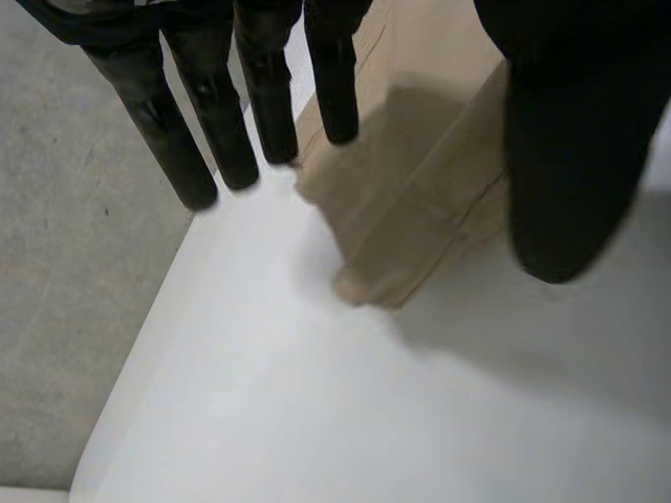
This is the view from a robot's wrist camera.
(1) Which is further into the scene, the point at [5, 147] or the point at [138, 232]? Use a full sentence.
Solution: Between the point at [138, 232] and the point at [5, 147], the one that lies farther from the camera is the point at [138, 232].
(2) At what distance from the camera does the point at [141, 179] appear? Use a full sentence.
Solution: From the lens, the point at [141, 179] is about 57.6cm away.
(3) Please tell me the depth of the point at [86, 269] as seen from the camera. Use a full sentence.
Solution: By my estimate, the point at [86, 269] is 57.0cm from the camera.
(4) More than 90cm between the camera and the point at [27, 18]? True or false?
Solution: false
